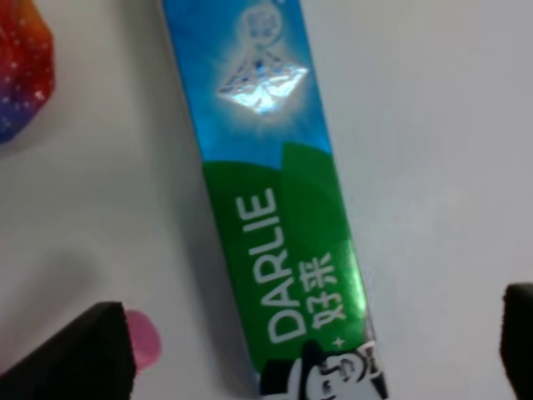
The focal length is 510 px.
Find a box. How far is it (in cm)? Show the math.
Pixel: (243, 52)
Endpoints: (214, 212), (338, 184)
Apparent size = √((338 - 214)² + (212 - 184)²) = 127 px
Real size ≈ 5.1 cm
Distance = focal length × real size / apparent size = 510 × 5.1 / 127 = 20.5 cm
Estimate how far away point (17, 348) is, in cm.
21.3
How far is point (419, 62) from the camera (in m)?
0.245
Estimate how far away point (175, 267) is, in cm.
22.5
